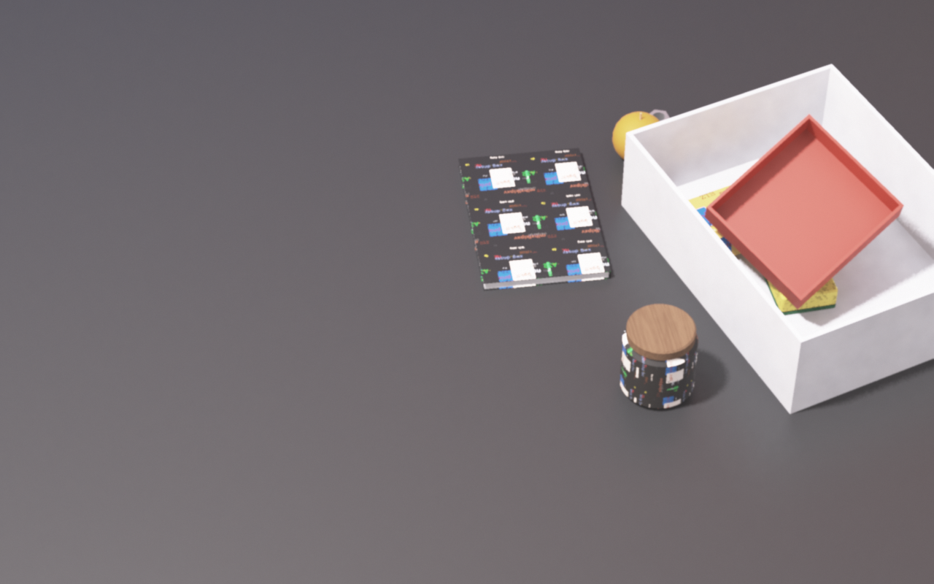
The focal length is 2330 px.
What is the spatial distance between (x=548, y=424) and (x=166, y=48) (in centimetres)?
85.3

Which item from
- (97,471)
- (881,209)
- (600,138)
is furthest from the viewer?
(600,138)

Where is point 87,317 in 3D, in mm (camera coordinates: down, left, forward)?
(30, 459, 2814)

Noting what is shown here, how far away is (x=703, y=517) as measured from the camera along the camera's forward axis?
259.3 centimetres

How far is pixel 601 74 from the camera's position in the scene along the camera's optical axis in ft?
10.308

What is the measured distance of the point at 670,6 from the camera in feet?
10.650

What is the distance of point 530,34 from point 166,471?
0.899 metres

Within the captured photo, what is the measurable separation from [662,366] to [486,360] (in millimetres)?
229

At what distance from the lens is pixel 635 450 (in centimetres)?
266.3

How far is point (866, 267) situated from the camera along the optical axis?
287.3 cm

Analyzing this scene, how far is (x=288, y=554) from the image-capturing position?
2.555 m

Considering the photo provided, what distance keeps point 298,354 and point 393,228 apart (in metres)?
0.244

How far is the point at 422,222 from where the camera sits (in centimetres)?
293.4

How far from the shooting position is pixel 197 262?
2881 mm

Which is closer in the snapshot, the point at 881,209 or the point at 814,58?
the point at 881,209

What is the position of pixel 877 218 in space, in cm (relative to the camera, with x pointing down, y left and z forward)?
(-8.9, -49.5, 281.3)

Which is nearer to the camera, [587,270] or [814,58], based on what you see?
[587,270]
